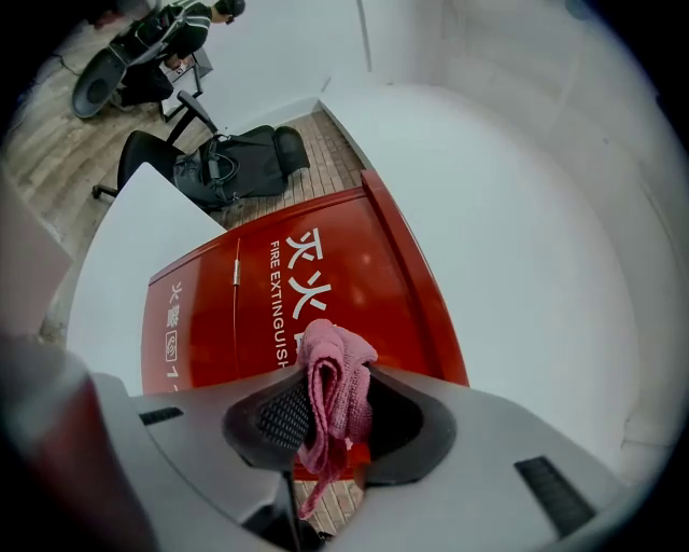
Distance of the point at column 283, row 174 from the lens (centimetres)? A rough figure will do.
Its depth is about 83 centimetres.

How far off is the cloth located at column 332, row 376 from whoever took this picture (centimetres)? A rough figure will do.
About 8 centimetres.

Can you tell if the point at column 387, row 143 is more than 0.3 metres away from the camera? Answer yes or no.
Yes.

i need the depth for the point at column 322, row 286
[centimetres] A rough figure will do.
It's roughly 16 centimetres from the lens.

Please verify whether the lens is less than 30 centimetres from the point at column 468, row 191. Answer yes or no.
No.

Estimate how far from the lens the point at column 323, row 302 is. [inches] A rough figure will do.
I'd estimate 6 inches.

